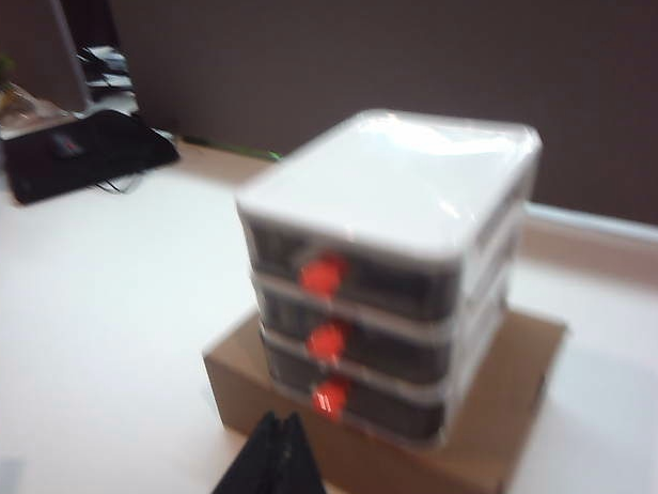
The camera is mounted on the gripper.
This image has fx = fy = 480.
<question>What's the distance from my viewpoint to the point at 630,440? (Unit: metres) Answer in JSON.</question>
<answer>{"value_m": 0.401}</answer>
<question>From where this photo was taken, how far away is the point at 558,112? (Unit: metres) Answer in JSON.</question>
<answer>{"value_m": 0.589}</answer>
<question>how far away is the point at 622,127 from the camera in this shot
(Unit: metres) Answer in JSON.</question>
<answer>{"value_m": 0.560}</answer>
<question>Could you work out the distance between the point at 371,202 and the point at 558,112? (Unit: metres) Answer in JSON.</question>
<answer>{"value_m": 0.439}</answer>
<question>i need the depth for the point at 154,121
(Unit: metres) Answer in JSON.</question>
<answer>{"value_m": 1.049}</answer>
